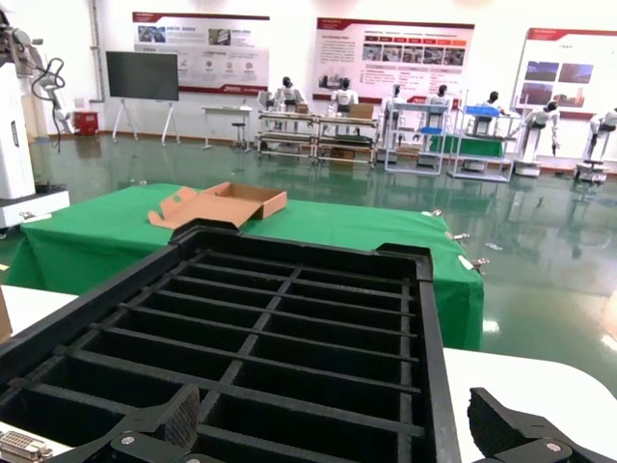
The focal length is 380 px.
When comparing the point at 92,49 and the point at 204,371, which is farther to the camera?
the point at 92,49

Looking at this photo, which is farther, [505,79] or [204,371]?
[505,79]

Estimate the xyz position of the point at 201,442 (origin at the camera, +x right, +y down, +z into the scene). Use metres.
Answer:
(-0.070, 0.134, 0.241)

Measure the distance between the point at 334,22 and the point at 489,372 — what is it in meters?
5.98

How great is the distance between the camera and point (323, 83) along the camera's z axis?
570.4 cm

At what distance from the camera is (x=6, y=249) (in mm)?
2434

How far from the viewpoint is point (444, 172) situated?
207.08 inches

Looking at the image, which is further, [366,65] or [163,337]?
[366,65]

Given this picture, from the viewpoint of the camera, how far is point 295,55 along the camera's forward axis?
223.67 inches

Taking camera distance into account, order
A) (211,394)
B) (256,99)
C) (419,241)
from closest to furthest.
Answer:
(211,394) → (419,241) → (256,99)

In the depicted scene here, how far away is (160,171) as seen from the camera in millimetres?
4523

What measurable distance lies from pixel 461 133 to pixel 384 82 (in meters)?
1.45

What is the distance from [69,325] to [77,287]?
794 mm

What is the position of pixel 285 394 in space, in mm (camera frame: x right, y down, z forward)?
(-20, 131, 309)

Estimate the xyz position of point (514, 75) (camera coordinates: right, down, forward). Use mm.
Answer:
(2828, -2196, 5190)

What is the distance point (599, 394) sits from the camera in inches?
17.40

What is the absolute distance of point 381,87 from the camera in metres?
5.57

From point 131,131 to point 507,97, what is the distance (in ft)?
19.65

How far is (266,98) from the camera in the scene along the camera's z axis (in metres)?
5.40

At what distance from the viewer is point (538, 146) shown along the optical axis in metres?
5.27

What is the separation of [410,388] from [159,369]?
19.6cm

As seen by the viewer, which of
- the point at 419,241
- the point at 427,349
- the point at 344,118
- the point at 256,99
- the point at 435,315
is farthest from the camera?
the point at 256,99

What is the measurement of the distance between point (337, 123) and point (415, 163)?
1.20 m
